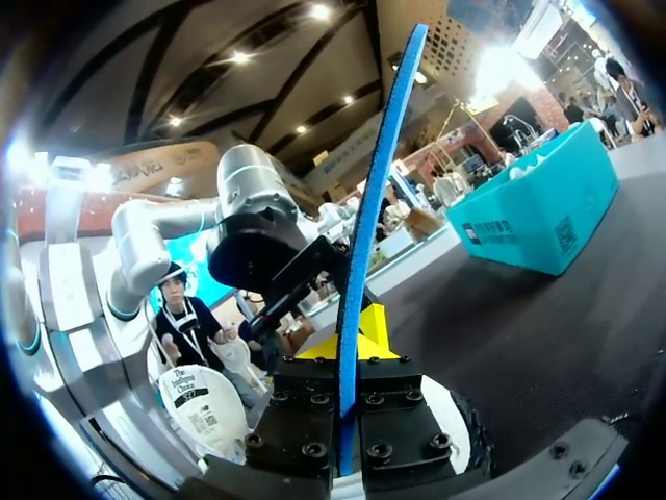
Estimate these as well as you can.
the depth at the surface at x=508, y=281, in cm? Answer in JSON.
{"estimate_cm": 28.5}
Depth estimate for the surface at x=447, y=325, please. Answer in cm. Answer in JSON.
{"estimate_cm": 30.9}
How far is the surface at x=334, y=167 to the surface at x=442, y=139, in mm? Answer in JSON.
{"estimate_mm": 3581}
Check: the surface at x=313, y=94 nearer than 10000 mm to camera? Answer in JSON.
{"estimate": true}
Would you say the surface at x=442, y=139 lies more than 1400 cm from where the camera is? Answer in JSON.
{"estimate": false}
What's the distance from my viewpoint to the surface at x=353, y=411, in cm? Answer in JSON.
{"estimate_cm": 7.0}
